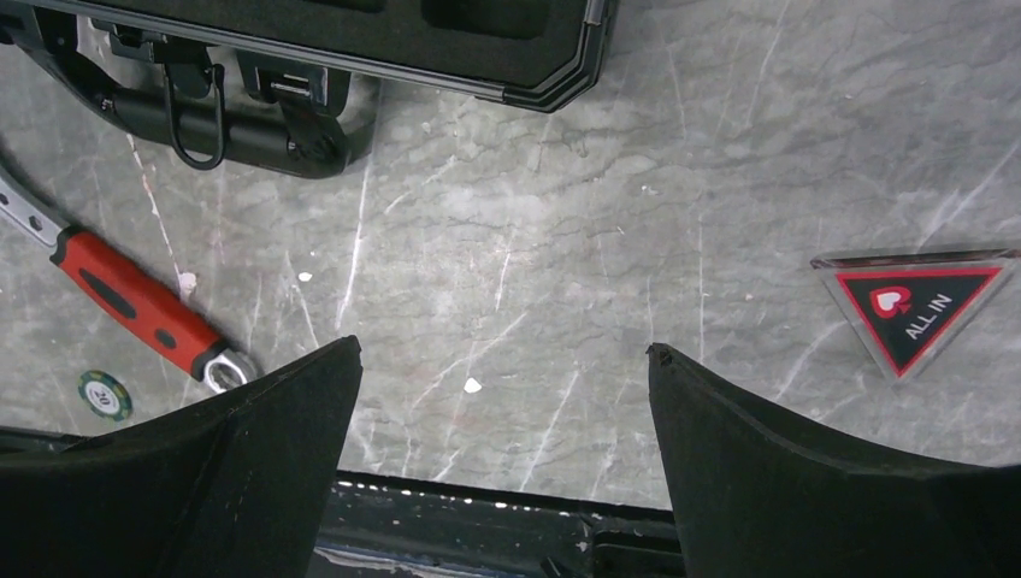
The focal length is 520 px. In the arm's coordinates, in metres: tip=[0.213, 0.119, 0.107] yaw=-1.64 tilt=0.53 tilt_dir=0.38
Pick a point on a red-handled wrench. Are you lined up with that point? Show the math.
Red-handled wrench: pixel (129, 294)
Spot straight below the gripper: (562, 245)
Gap right in the image ≈ -0.243 m
Gap up in the image ≈ -0.042 m
Image right, in the arm's axes = (cos(yaw), sin(yaw)) = (cos(-1.64), sin(-1.64)) = (-0.069, -0.998)
Image up, in the arm's axes = (-sin(yaw), cos(yaw)) = (0.998, -0.069)
Move = gap right * image right + gap up * image up = -0.243 * (-0.069, -0.998) + (-0.042) * (0.998, -0.069) = (-0.025, 0.245) m
Target = tip + move = (0.213, 0.119) + (-0.025, 0.245) = (0.188, 0.364) m
Length of the move = sqrt((-0.025)^2 + 0.245^2) = 0.246 m
Lined up (within 0.02 m)? 0.246 >= 0.02, so no
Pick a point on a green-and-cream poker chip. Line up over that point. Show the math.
Green-and-cream poker chip: pixel (100, 390)
Spot straight below the gripper: (562, 245)
Gap right in the image ≈ -0.315 m
Gap up in the image ≈ -0.127 m
Image right, in the arm's axes = (cos(yaw), sin(yaw)) = (cos(-1.64), sin(-1.64)) = (-0.069, -0.998)
Image up, in the arm's axes = (-sin(yaw), cos(yaw)) = (0.998, -0.069)
Move = gap right * image right + gap up * image up = -0.315 * (-0.069, -0.998) + (-0.127) * (0.998, -0.069) = (-0.105, 0.323) m
Target = tip + move = (0.213, 0.119) + (-0.105, 0.323) = (0.108, 0.442) m
Length of the move = sqrt((-0.105)^2 + 0.323^2) = 0.340 m
Lined up already (within 0.02 m)? 0.340 >= 0.02, so no
